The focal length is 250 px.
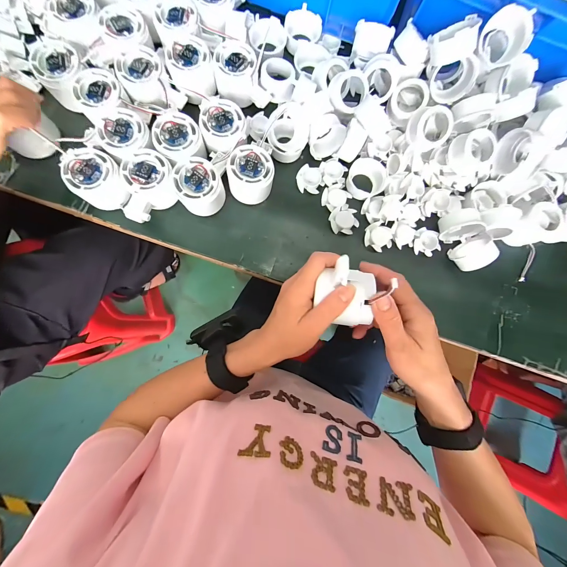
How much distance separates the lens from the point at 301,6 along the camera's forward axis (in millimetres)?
369

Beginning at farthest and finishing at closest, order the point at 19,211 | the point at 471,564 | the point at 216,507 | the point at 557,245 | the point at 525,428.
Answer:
the point at 525,428
the point at 19,211
the point at 557,245
the point at 471,564
the point at 216,507

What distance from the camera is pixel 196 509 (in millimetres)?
158

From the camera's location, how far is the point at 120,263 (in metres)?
0.509

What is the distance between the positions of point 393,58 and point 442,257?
28.4 centimetres

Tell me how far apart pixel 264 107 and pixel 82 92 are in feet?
0.730

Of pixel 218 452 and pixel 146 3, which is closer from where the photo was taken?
pixel 218 452

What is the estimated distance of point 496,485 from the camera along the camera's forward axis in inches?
9.98

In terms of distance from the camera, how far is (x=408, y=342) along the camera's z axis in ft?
0.757

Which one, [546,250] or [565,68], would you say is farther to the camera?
[546,250]

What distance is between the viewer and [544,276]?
433 millimetres

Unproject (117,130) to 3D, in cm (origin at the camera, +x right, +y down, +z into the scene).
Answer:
(-20.2, -18.6, 30.9)

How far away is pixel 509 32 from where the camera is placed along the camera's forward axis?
32.1cm

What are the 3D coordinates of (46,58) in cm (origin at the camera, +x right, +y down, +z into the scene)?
(-28.9, -27.4, 31.1)

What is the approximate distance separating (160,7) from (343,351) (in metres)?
0.598

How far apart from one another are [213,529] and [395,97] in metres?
0.494

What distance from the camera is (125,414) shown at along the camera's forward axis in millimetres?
291

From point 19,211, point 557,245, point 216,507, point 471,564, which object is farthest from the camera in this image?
point 19,211

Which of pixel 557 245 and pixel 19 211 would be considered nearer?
pixel 557 245

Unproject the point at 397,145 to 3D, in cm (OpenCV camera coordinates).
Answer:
(16.7, -20.2, 37.2)

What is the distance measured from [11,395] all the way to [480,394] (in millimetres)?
1877

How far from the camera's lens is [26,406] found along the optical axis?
1074 millimetres

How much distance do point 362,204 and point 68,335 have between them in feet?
2.068
